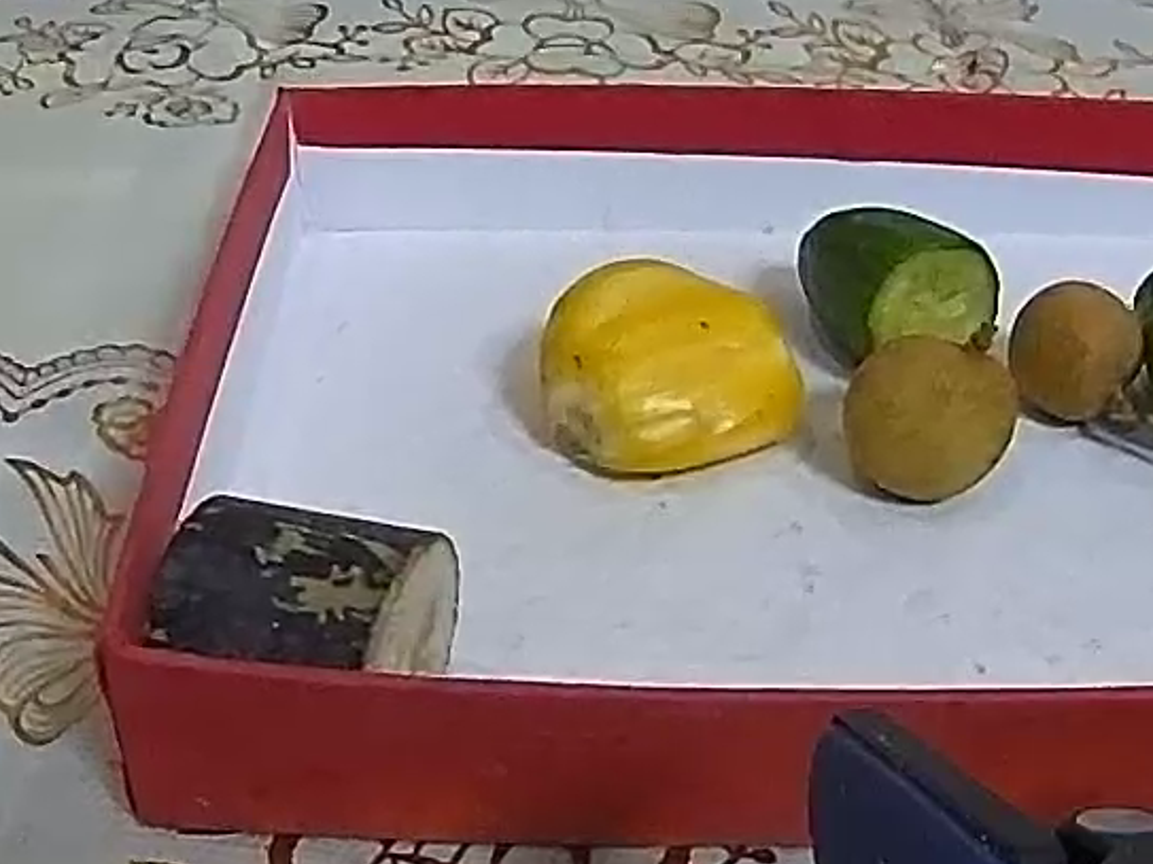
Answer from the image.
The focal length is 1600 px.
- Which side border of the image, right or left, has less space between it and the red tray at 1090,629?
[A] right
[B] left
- [A] right
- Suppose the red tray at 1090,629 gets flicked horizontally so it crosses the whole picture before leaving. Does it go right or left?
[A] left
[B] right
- [A] left
